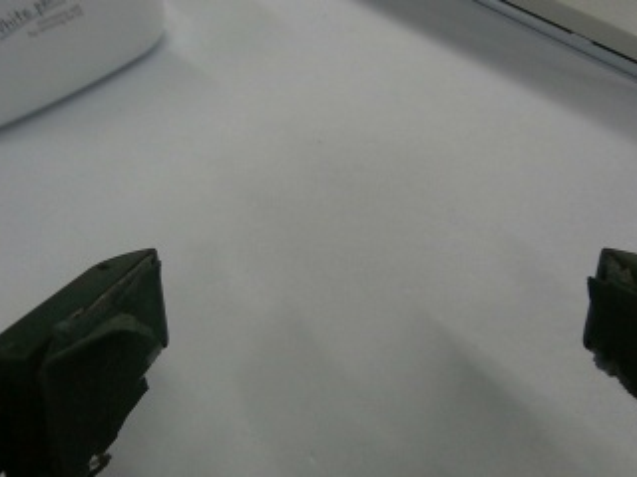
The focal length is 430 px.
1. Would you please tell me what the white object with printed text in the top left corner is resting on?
A plain white surface
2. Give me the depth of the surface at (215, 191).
The camera is 15.3 centimeters from the surface at (215, 191).
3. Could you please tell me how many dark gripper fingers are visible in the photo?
Two dark gripper fingers are visible.
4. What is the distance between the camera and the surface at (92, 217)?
Looks like 14.6 centimeters.
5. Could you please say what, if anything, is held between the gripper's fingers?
Nothing
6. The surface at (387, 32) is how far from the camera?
Roughly 20.4 centimeters.
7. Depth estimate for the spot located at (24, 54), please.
15.1 centimeters.
